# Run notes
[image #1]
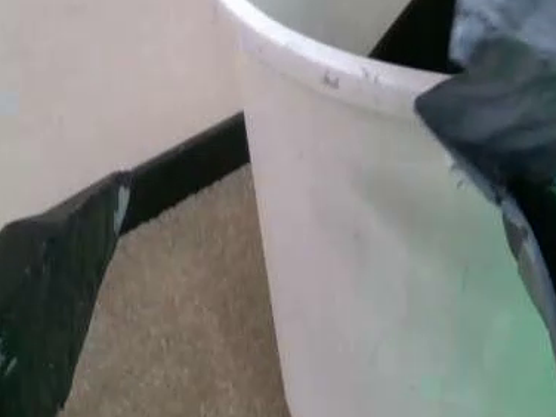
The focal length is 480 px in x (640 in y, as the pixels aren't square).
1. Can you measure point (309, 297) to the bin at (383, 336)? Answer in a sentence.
They're about 4.2 cm apart.
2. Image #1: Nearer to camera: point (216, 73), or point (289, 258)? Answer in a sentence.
The nearer one is point (289, 258).
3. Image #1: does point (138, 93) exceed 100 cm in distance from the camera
nope
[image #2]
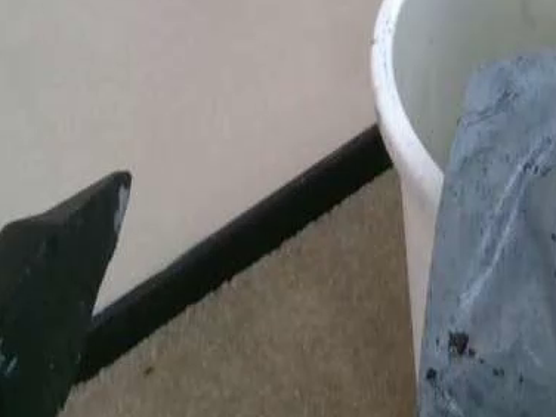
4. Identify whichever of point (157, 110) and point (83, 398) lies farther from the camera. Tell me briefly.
Point (83, 398), I'd say.
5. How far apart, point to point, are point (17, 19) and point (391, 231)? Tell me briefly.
Roughly 38.1 cm in a straight line.
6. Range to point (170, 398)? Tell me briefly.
46.0 cm from the camera.
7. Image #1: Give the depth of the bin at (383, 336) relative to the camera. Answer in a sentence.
I'd estimate 23.4 cm.
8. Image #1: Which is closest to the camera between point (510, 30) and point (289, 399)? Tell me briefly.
Point (510, 30), I think.
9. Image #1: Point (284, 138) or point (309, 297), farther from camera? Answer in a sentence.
Point (309, 297) is the farther one.
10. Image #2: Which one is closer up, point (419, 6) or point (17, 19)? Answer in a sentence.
Point (419, 6) is closer to the camera.
